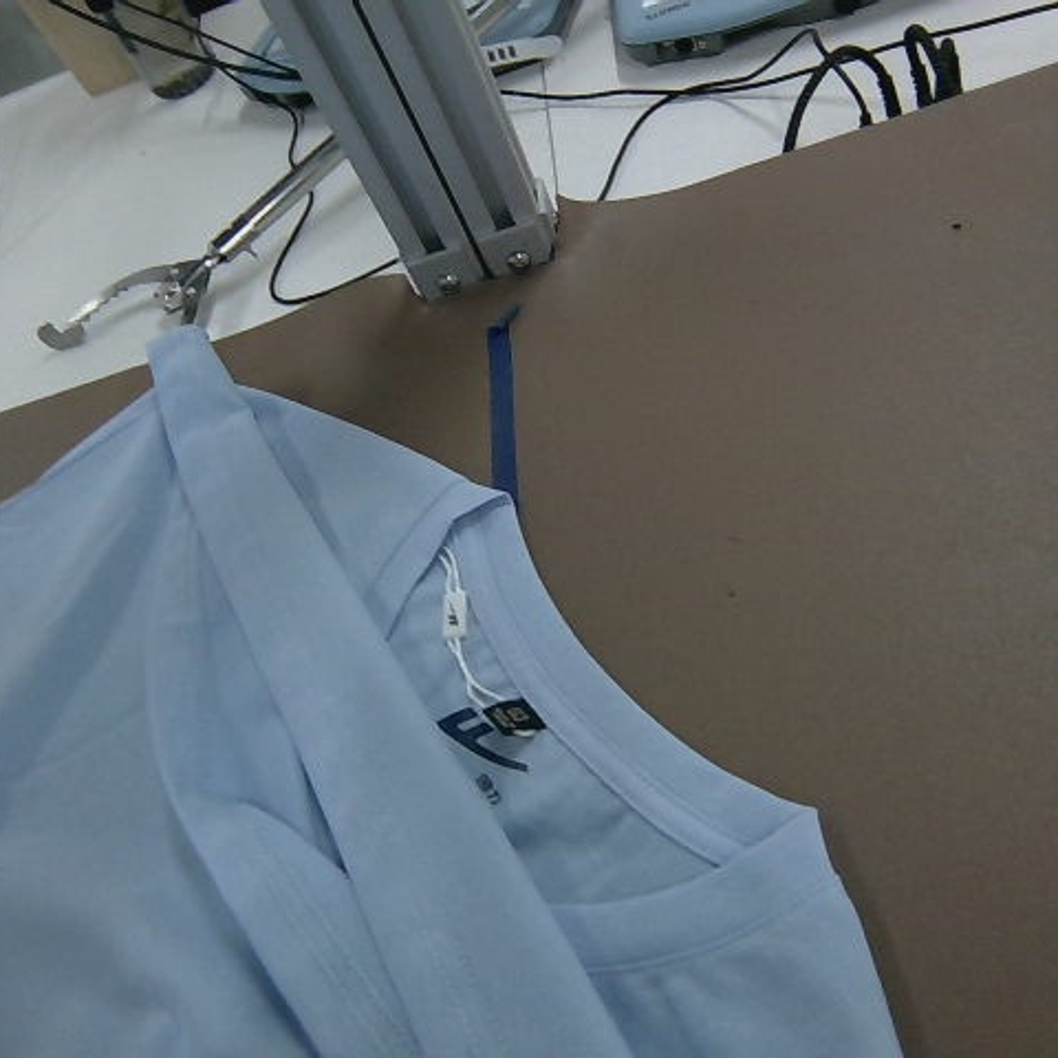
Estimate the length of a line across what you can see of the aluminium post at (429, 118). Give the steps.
Actual size: about 6.4 cm
Endpoints: (348, 162), (494, 83)
Size in pixels = sqrt((494 - 348)^2 + (162 - 83)^2) = 166 px
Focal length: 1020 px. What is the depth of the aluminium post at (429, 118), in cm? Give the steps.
Depth = focal length * actual size / size in pixels = 1020 * 6.4 / 166 = 39.3 cm
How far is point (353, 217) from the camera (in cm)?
72.5
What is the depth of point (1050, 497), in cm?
31.0
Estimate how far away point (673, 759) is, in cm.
29.6
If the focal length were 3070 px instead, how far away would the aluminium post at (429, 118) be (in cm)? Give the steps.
Depth = focal length * actual size / size in pixels = 3070 * 6.4 / 166 = 118.4 cm
